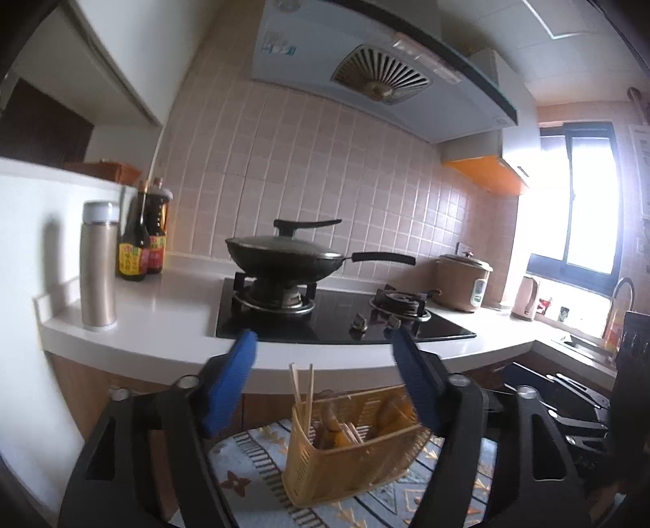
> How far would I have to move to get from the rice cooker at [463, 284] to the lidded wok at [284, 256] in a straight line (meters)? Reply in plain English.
About 0.830 metres.
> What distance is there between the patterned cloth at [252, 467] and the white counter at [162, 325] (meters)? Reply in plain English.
I'd say 0.285 metres.
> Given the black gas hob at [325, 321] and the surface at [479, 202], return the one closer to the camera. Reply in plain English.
The nearer one is the black gas hob at [325, 321].
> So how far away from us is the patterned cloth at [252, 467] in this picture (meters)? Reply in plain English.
The camera is 0.251 metres from the patterned cloth at [252, 467].
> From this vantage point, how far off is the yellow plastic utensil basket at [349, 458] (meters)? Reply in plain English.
Depth: 0.190 metres.
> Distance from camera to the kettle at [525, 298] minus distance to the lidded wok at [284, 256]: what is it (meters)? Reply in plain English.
Close to 0.518 metres.
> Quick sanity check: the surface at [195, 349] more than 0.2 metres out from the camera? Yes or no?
yes
